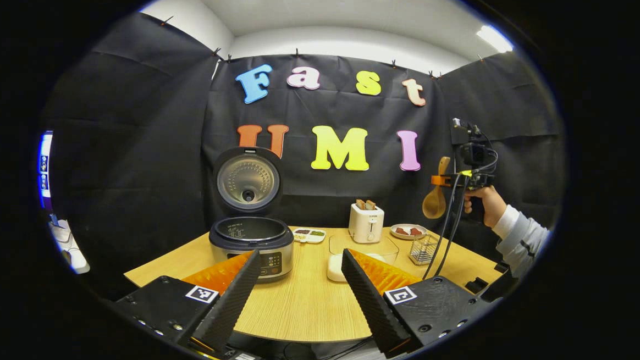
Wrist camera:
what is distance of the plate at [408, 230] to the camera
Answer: About 82.6cm.
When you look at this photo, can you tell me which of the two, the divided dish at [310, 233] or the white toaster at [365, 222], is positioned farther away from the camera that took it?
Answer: The divided dish.
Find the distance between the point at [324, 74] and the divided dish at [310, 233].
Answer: About 117.5cm.
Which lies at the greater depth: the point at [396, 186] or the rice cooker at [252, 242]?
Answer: The point at [396, 186].
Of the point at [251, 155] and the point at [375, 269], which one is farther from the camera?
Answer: The point at [251, 155].
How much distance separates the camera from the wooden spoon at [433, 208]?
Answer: About 43.3cm.
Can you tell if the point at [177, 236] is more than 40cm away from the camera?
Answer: Yes.
